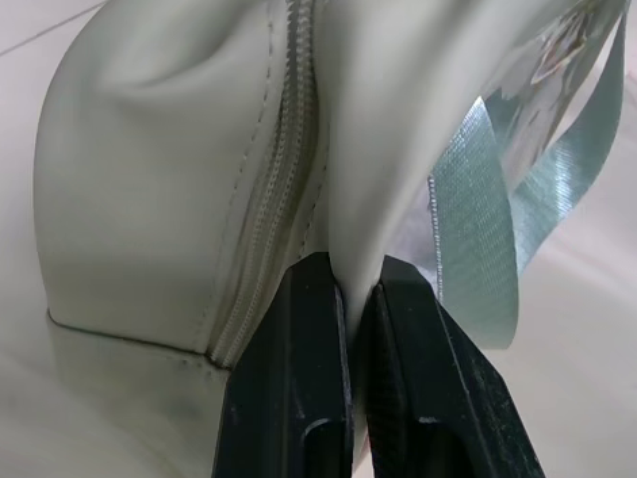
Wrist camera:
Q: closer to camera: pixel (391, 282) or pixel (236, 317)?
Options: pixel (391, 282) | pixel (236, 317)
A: pixel (391, 282)
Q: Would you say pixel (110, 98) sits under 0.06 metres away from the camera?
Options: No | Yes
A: No
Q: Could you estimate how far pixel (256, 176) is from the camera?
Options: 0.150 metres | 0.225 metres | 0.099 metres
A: 0.099 metres
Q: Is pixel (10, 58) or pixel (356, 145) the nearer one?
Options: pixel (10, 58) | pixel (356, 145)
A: pixel (356, 145)
